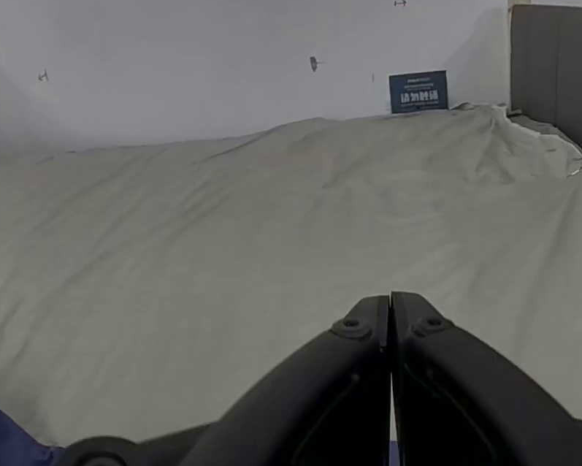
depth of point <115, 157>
roughly 118.7 centimeters
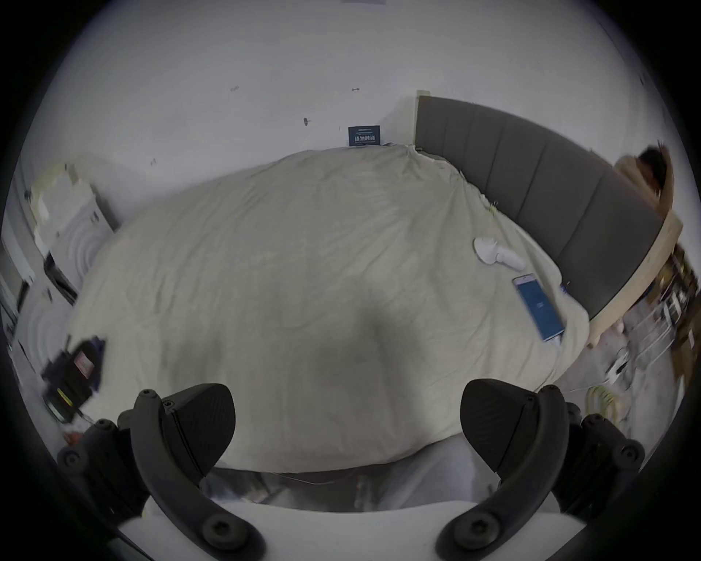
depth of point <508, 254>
roughly 36.5 centimeters
